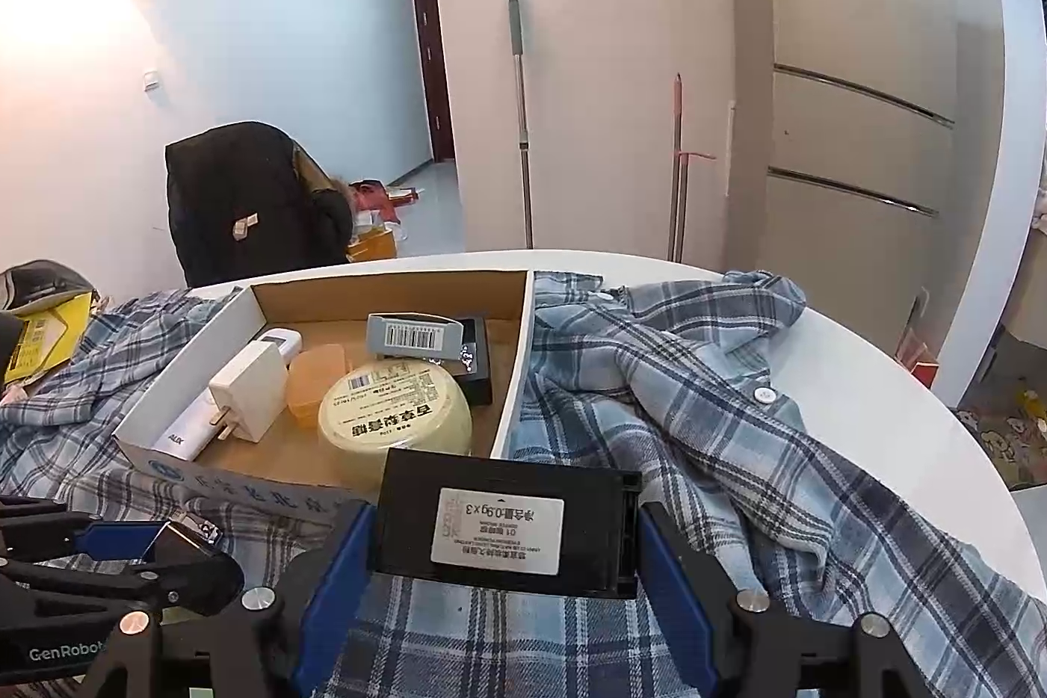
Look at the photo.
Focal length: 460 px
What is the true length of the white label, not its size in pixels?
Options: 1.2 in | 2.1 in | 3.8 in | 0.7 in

1.2 in

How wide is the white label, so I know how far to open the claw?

0.7 in

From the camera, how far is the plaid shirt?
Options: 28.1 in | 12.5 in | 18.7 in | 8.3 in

8.3 in

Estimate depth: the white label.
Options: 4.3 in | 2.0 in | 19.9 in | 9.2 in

4.3 in

